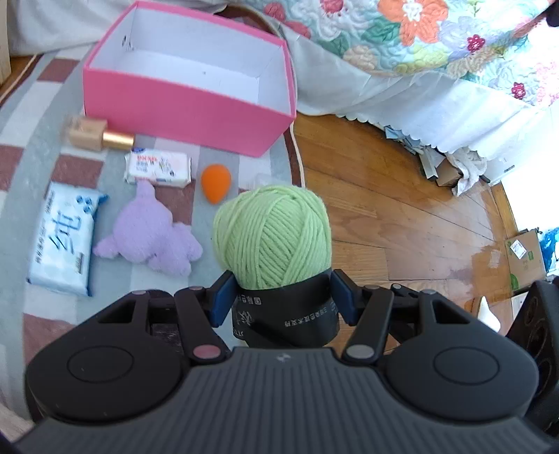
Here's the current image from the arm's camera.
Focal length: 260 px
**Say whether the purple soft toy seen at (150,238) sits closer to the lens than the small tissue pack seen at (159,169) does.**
Yes

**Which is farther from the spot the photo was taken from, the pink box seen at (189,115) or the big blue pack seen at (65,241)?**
The pink box

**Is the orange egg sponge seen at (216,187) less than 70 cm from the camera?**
Yes

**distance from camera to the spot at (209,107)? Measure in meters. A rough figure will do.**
0.29 m

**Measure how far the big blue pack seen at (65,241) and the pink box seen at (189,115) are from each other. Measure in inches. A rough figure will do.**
8 in

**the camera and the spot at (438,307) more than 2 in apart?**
Yes

